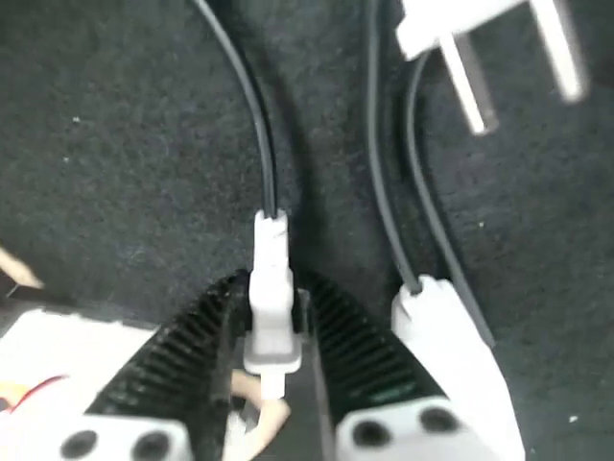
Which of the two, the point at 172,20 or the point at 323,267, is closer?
the point at 172,20

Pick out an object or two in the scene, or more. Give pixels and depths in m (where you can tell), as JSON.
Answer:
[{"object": "plug", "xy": [271, 258], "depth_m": 0.112}, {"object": "thin black cord", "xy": [259, 125]}]

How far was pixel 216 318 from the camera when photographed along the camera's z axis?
10.5 centimetres

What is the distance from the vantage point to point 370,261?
119mm

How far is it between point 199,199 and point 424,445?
0.252ft

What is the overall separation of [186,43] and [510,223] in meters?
0.09

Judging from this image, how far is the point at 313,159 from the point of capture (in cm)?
10.4

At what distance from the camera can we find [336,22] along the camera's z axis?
85 millimetres

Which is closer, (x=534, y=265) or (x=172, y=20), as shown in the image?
(x=172, y=20)

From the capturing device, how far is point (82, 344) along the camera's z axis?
0.16 metres

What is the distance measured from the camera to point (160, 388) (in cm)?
8.6

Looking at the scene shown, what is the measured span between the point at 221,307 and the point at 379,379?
4.3 centimetres

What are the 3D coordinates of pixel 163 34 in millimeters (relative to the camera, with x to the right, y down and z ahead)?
(-29, -40, 91)

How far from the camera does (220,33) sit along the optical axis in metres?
0.09

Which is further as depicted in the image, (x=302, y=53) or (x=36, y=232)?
(x=36, y=232)

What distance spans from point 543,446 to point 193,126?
0.16m

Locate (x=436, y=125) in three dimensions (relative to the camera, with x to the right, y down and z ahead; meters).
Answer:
(0.029, -0.021, 0.095)

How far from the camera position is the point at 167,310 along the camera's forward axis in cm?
14.3
